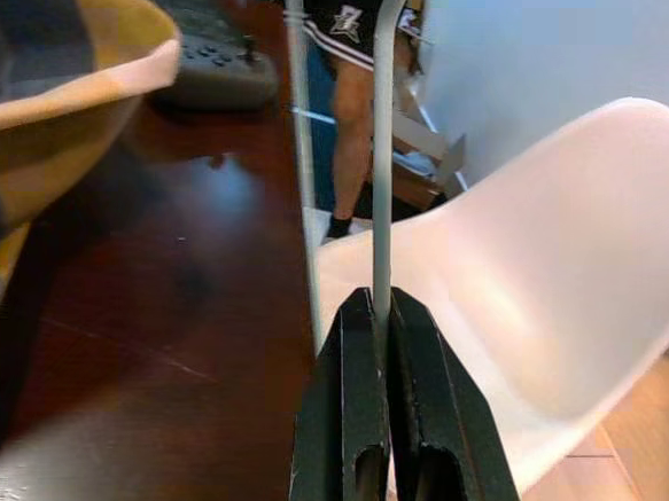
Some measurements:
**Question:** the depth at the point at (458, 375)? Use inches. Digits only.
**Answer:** 3.1

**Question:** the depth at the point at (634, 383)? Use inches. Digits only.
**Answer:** 26.0

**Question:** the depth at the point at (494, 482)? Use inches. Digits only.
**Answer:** 2.5

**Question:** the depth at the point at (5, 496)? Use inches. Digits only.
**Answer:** 5.7

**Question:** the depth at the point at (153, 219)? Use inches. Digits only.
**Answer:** 9.6

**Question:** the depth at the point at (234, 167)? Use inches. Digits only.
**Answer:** 12.0

